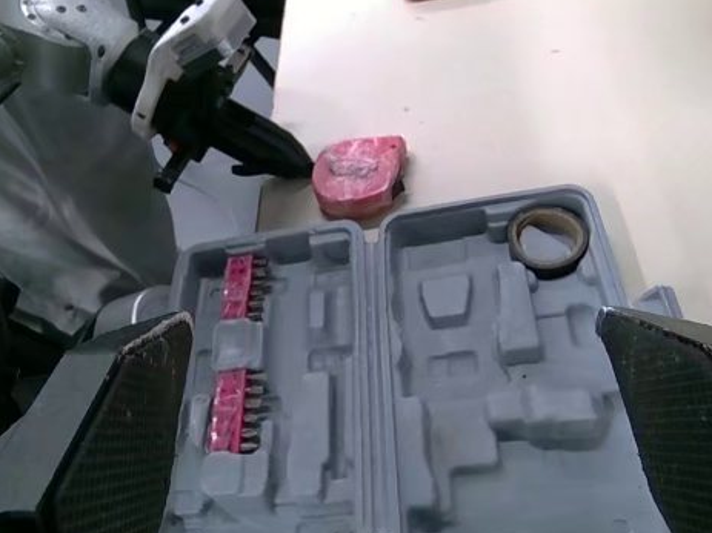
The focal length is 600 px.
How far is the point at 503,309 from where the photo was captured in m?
0.309

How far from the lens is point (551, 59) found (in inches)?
16.80

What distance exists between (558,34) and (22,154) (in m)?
0.618

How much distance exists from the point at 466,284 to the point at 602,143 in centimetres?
13.5

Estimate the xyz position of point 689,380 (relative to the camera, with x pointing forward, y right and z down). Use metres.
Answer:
(0.077, 0.043, 0.015)

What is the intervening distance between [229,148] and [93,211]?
20.87 inches

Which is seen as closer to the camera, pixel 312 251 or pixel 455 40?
pixel 312 251

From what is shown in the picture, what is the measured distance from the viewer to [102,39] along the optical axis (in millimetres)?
365

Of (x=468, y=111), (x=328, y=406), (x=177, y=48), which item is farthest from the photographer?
(x=468, y=111)

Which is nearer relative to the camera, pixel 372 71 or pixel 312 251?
pixel 312 251

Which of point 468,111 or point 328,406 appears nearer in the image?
point 328,406

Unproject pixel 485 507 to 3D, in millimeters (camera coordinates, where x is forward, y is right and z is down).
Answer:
(268, 58, 109)

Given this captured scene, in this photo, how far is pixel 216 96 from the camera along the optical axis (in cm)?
37.9

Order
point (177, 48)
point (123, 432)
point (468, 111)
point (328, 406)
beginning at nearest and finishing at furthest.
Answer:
point (123, 432)
point (328, 406)
point (177, 48)
point (468, 111)

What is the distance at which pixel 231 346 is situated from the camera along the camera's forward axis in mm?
334

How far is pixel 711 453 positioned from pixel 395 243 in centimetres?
28.7

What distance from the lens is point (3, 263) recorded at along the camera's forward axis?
2.451ft

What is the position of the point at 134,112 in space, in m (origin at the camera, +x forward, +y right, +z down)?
(0.364, -0.135, -0.094)

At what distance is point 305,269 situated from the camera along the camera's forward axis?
14.53 inches

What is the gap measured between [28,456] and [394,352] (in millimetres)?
258

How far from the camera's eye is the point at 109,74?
374 millimetres

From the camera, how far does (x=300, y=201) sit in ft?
1.342

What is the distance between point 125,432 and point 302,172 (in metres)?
0.356
